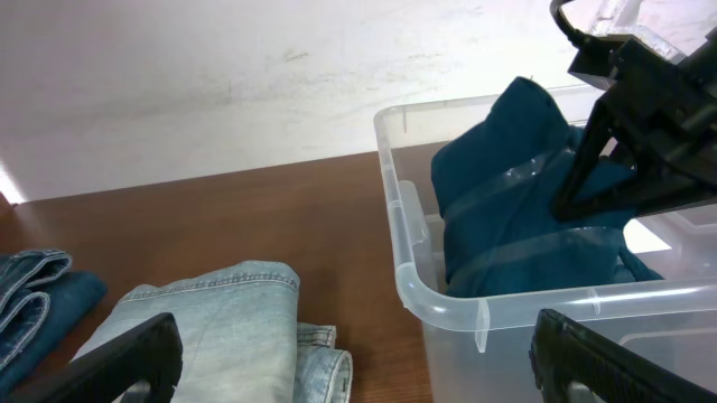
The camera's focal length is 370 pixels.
State the lateral offset of the cloth at 260,358 with respect to the gripper tips. [mm] Reply in plain English.
For the cloth at 260,358: 66 mm left.
Please say if the container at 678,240 is on the left or right of the tool. Reply in plain English.
From what I can see, right.
L/R offset to the blue garment at 48,296 from the tips (mm)? Reply in plain English.
Roughly 260 mm left.
If the gripper moves 500 mm in the direction it points, is it still short of the container, or not?
No.
Estimate the camera's range to the cloth at 260,358. [mm] Reply in plain English.
243 mm or so.
